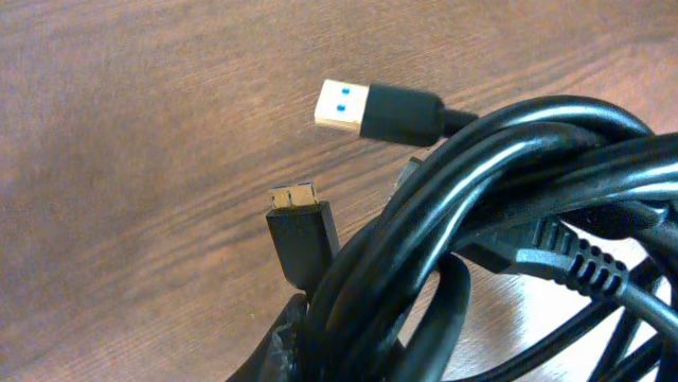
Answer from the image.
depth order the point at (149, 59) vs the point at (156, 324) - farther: point at (149, 59)
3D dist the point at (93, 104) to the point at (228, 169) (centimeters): 9
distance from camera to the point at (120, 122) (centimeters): 20
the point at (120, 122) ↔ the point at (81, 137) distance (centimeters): 2
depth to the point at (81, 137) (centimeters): 20
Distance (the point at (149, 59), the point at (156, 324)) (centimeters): 16
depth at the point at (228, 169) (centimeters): 21
